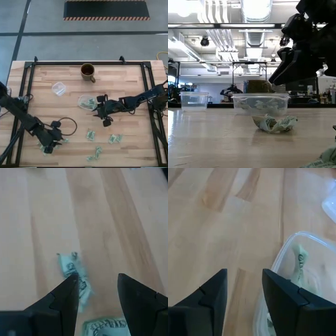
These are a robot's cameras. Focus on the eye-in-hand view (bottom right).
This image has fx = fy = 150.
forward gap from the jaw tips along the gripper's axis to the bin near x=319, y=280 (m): 0.092
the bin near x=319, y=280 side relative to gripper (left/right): right
